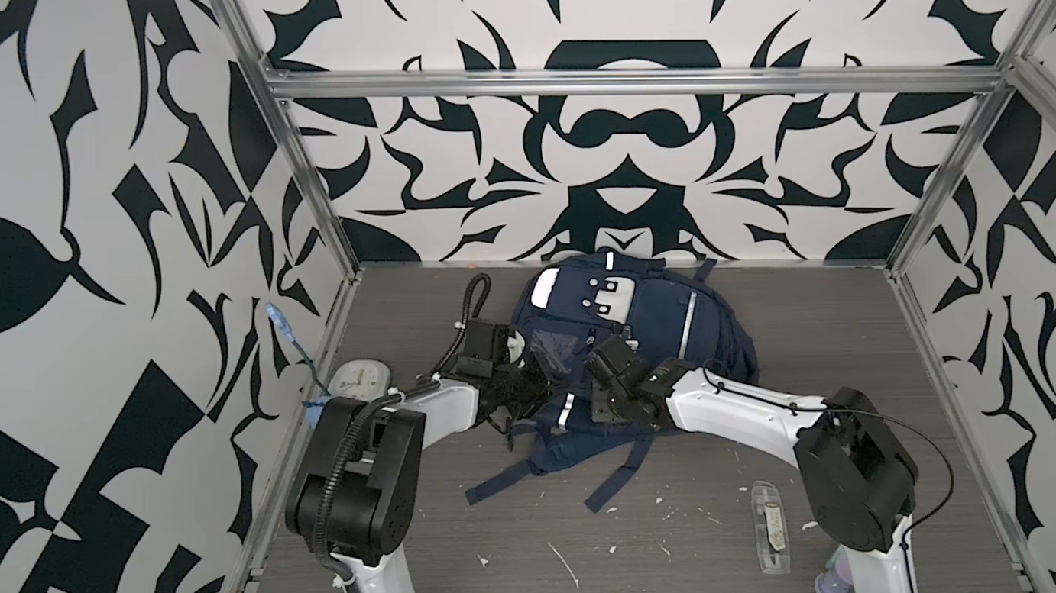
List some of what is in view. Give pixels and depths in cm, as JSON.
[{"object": "clear plastic pen box", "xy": [772, 543], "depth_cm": 85.4}]
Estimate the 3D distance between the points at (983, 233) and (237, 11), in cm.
126.4
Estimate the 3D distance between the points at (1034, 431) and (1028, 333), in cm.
15.4
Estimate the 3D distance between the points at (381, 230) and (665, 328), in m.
0.65
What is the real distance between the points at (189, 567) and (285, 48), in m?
0.79
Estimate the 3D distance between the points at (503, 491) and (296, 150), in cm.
70.6
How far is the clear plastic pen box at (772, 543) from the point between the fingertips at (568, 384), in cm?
39.9
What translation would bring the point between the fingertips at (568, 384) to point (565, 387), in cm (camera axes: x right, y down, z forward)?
-0.3, 0.3, -2.1
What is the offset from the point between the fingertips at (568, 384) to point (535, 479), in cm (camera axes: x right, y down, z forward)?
-5.0, 14.9, -4.6
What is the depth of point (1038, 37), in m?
0.89
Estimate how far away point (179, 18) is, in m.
0.79
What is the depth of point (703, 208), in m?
1.18
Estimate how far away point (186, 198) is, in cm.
79.7
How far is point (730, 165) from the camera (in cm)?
111.4
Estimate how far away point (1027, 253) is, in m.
0.92
